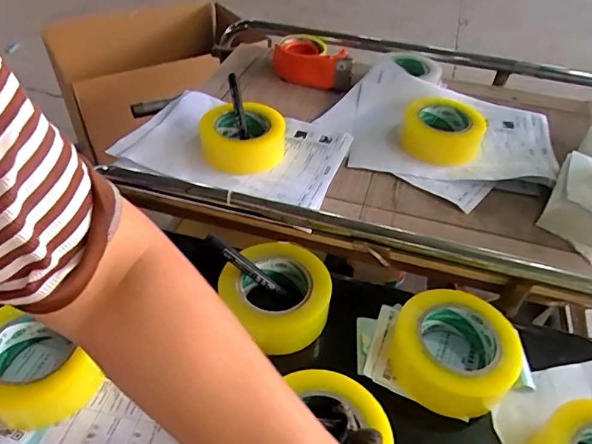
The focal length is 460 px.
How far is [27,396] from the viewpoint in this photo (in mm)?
411

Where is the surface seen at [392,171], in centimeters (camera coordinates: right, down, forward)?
(13.9, -7.2, 66.9)

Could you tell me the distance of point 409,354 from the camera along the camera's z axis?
0.45m

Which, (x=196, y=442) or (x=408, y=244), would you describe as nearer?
(x=196, y=442)

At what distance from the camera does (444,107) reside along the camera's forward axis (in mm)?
699

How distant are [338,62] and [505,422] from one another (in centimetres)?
57.0

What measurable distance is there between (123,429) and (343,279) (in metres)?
0.29

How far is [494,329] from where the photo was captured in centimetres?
47.7

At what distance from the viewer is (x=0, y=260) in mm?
246

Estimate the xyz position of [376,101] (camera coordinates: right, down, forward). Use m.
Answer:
(0.130, -0.194, 0.749)

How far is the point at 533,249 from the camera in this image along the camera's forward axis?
1.883ft

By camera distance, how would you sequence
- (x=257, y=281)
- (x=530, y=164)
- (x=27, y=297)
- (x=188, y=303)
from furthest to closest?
(x=530, y=164) → (x=257, y=281) → (x=188, y=303) → (x=27, y=297)

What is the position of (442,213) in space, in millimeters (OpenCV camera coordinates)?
(193, -11, 613)

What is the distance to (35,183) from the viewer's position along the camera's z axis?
9.82 inches

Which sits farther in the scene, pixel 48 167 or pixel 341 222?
pixel 341 222

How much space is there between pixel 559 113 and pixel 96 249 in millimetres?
786

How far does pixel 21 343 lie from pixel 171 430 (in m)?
0.27

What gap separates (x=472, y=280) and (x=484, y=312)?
0.272ft

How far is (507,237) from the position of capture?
1.936 ft

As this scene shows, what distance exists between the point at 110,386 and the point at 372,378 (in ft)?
0.86

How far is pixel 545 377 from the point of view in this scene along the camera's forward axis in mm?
485

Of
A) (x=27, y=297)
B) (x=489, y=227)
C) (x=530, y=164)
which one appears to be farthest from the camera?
(x=530, y=164)

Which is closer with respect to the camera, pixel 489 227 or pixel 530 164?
pixel 489 227
